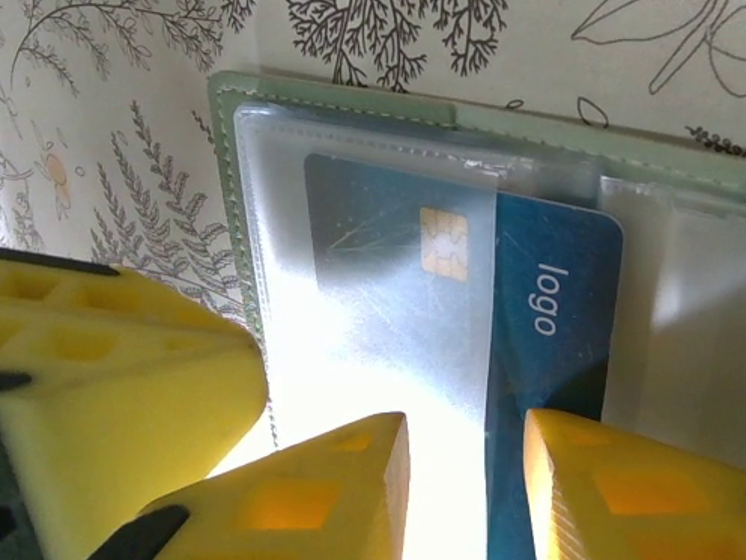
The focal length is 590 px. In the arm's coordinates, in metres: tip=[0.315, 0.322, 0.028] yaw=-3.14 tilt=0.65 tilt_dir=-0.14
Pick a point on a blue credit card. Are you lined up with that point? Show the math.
Blue credit card: at (555, 289)
Going straight down, the gripper lands at: (492, 416)
Gap right in the image ≈ 0.011 m
Gap up in the image ≈ 0.027 m
Image right, in the arm's axes = (cos(yaw), sin(yaw)) = (cos(-3.14), sin(-3.14)) = (-1.000, -0.002)
Image up, in the arm's axes = (-sin(yaw), cos(yaw)) = (0.002, -1.000)
Move = gap right · image right + gap up · image up = 0.011 · (-1.000, -0.002) + 0.027 · (0.002, -1.000) = (-0.011, -0.027) m
Goal = tip + move = (0.315, 0.322) + (-0.011, -0.027) = (0.304, 0.295) m
Length of the move = √((-0.011)² + (-0.027)²) = 0.029 m
Lined up (within 0.02 m)? 0.029 ≥ 0.02, so no
